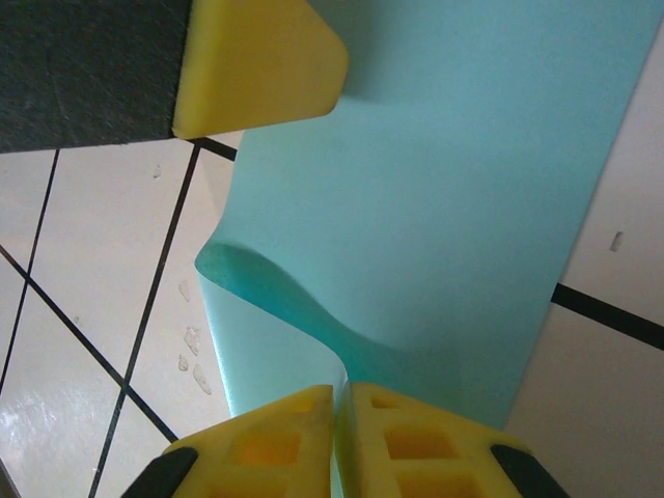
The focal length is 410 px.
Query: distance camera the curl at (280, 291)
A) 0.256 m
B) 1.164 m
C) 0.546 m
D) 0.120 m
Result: D)
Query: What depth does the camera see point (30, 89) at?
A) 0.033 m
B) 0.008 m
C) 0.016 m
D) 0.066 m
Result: D)
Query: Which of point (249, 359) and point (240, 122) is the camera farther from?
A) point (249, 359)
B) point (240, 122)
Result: A)
